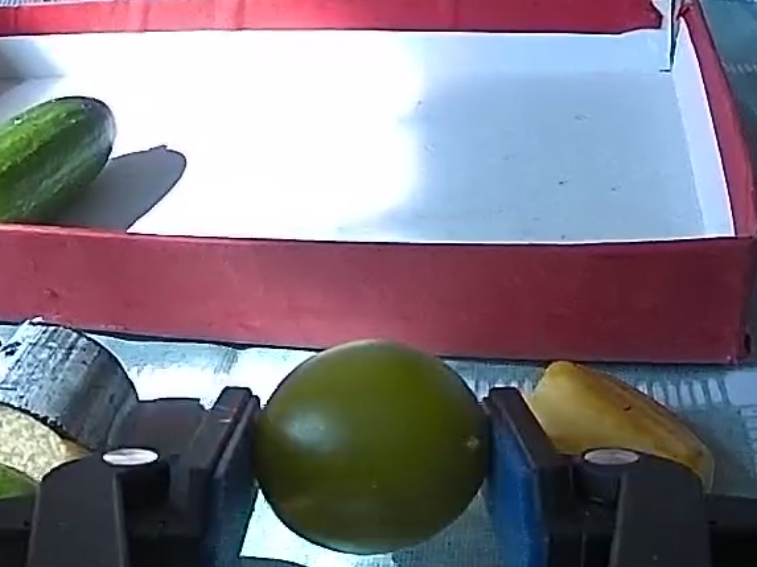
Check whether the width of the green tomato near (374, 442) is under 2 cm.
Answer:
No
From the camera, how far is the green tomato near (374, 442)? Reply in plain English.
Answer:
The camera is 12.4 cm from the green tomato near (374, 442).
